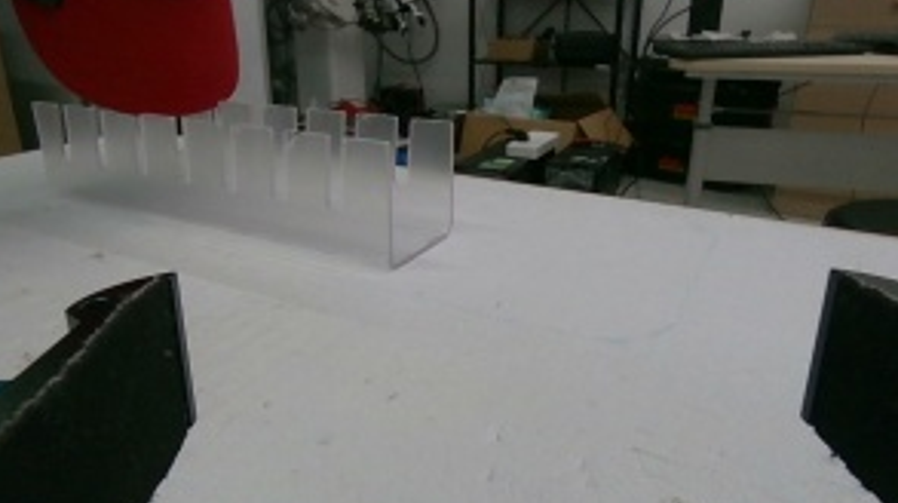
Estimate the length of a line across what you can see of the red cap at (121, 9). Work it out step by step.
Actual span ~ 12.2 cm
Edges: (16, 9), (231, 9)
Apparent span = 231 - 16 = 215 px
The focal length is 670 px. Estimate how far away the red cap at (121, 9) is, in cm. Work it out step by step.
Depth = focal length * actual span / apparent span = 670 * 12.2 / 215 = 38.0 cm
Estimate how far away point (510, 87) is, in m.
2.80
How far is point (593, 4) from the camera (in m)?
3.10
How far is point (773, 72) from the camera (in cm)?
130.5
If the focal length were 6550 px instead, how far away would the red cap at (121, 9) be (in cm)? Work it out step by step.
Depth = focal length * actual span / apparent span = 6550 * 12.2 / 215 = 371.7 cm
